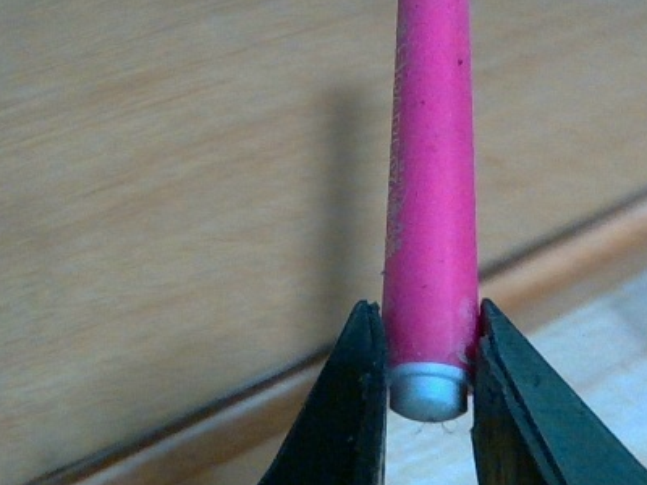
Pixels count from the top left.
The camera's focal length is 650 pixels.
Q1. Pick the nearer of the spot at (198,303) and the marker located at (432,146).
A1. I'd say the marker located at (432,146).

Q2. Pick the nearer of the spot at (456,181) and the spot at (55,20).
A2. I'd say the spot at (456,181).

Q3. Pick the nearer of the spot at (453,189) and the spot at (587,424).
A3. I'd say the spot at (587,424).

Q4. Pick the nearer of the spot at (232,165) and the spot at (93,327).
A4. I'd say the spot at (93,327).

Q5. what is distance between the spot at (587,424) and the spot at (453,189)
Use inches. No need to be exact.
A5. About 2 in.

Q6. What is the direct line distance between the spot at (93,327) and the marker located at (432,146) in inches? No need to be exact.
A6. ~5 in

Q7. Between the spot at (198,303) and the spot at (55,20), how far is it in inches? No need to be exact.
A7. About 7 in, straight-line.

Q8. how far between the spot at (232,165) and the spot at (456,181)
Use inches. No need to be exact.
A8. I get 5 in.

